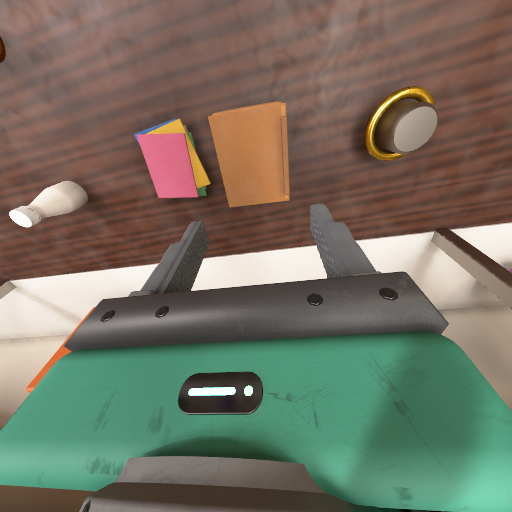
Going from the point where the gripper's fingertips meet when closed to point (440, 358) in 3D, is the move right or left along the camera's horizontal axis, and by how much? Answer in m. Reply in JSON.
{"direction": "right", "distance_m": 0.039}

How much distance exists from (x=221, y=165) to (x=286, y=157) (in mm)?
94

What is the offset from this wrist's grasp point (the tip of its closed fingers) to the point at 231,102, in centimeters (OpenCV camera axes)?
(-4.3, -24.1, 18.7)

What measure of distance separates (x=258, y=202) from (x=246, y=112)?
0.119 metres

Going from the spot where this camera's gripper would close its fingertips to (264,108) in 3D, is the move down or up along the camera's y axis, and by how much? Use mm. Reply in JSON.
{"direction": "up", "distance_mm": 158}

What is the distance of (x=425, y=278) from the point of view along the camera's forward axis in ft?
1.872

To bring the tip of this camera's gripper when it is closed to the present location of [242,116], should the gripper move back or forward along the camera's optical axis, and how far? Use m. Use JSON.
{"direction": "forward", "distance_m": 0.097}

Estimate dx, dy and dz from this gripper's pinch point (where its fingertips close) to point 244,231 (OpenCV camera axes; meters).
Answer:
(-0.030, -0.038, 0.348)

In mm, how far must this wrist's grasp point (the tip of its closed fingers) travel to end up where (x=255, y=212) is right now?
324

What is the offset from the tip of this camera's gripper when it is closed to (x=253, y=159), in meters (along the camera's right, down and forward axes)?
(-0.004, -0.113, 0.127)

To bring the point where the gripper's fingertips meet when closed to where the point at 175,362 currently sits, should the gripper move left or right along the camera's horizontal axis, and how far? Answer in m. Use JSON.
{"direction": "left", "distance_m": 0.021}

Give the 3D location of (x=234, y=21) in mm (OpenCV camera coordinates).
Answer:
(-31, -337, 280)

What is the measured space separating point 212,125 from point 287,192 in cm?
13.5

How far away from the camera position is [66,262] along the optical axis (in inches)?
23.18

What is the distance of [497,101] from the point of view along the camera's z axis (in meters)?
0.324

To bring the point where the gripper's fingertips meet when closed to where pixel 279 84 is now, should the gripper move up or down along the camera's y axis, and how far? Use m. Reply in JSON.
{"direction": "up", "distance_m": 0.258}

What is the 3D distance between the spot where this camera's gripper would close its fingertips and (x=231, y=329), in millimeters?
105

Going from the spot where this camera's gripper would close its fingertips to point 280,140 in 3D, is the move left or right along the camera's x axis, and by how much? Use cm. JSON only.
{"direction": "right", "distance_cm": 3.3}

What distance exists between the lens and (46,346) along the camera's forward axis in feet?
2.693

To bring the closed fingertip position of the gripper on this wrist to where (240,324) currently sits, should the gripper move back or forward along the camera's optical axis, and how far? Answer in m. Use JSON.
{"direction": "back", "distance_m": 0.094}
